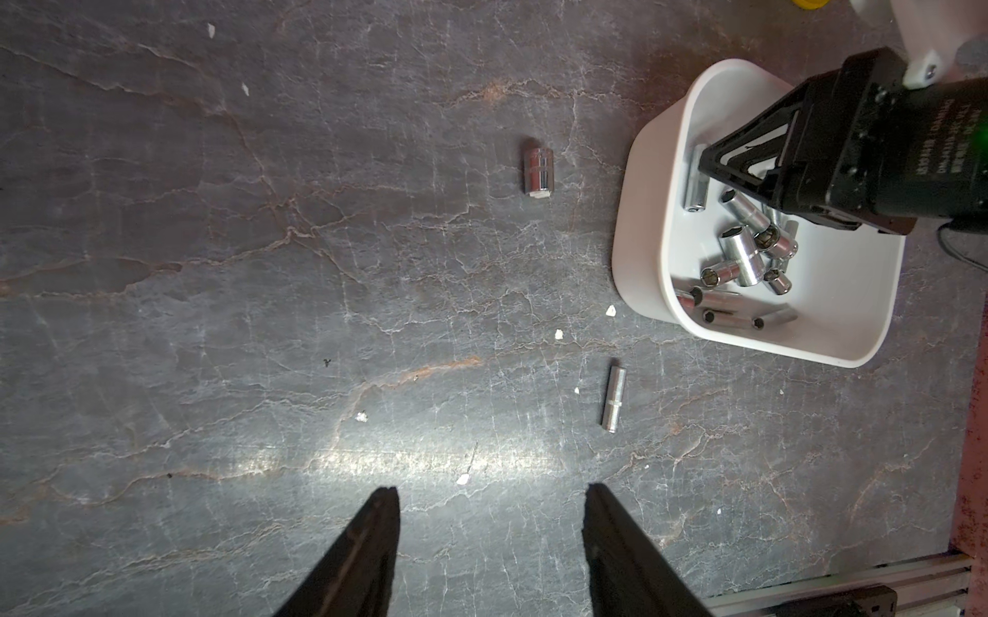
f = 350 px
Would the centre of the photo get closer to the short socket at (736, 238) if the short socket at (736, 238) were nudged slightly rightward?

no

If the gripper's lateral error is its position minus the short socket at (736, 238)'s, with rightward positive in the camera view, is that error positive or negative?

negative

